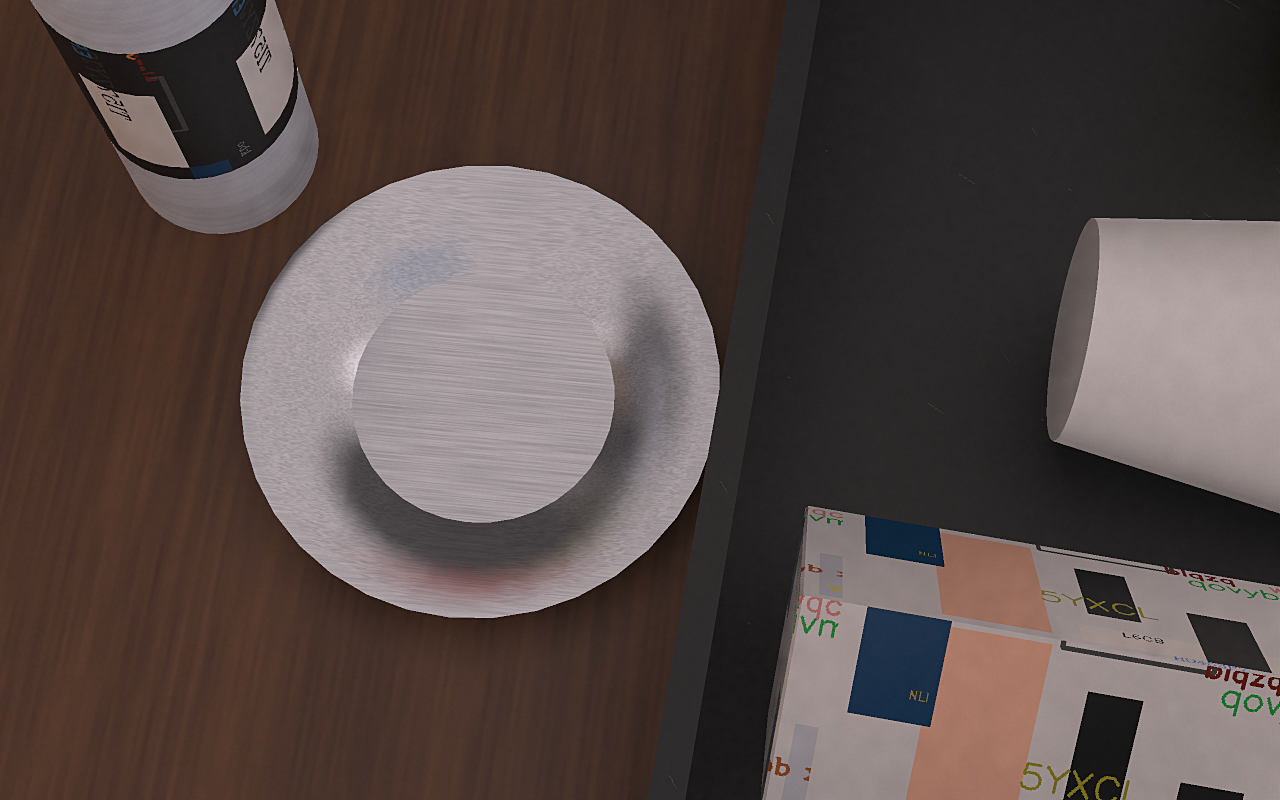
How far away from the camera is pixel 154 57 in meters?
0.508

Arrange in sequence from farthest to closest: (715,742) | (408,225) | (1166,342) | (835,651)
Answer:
(408,225)
(715,742)
(1166,342)
(835,651)

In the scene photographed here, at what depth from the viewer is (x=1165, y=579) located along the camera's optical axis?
0.529 metres

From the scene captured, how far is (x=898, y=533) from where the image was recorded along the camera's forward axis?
533 millimetres

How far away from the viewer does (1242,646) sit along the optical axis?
1.606 feet

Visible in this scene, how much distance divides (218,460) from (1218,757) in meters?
0.298

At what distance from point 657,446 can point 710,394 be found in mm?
22

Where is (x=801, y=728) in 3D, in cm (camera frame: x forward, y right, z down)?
(48.9, 4.0, 8.2)

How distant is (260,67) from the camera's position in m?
0.545

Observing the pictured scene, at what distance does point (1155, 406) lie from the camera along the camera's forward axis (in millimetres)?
521

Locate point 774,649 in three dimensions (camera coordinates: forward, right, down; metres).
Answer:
(0.568, 0.039, 0.072)

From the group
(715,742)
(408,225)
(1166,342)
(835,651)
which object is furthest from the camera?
(408,225)

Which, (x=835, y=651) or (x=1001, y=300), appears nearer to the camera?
(x=835, y=651)

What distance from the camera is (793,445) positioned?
0.588 m

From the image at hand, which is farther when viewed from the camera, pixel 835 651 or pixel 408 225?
pixel 408 225

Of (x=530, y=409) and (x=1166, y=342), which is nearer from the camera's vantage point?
(x=1166, y=342)

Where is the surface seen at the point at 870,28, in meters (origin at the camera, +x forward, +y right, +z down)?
(0.634, 0.075, -0.120)

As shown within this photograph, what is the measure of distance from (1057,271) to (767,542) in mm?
126

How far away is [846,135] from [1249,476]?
0.562ft

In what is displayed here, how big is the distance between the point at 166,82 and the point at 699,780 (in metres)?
0.242

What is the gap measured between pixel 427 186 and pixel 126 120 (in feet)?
0.319

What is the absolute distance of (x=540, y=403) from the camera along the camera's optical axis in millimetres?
592

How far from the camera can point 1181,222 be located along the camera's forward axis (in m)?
0.540
